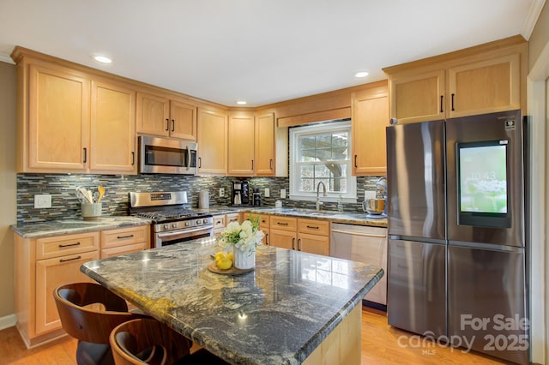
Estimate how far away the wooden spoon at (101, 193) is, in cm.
286.3
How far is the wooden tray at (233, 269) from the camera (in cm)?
138.4
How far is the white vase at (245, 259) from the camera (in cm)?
140.2
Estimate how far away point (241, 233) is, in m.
1.34
